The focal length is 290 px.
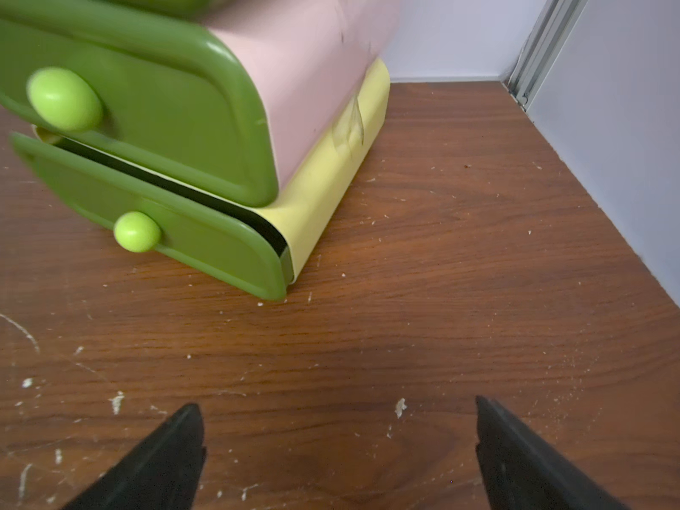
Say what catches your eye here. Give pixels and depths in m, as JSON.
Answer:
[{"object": "bottom drawer", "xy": [192, 239], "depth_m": 0.176}]

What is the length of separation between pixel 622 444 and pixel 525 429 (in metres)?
0.170

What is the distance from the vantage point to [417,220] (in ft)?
0.880

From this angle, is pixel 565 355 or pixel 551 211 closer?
pixel 565 355

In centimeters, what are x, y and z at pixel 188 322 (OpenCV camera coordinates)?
(-10.6, 4.4, 19.5)

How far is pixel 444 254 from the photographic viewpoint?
249 millimetres

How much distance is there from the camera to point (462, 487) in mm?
159

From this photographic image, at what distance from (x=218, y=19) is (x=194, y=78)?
0.067 ft

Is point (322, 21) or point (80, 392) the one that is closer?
point (322, 21)

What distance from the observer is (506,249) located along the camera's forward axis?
260mm

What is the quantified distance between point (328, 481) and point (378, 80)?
28.5 cm

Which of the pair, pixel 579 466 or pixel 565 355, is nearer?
pixel 579 466

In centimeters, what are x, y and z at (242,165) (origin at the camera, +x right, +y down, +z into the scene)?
(-4.3, -3.7, 12.5)

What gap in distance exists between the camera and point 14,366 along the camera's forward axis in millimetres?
171

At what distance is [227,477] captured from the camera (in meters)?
0.151

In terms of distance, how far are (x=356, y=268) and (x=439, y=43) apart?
1.125ft

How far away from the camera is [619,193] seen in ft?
1.068

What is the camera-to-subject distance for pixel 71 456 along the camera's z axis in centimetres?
14.9
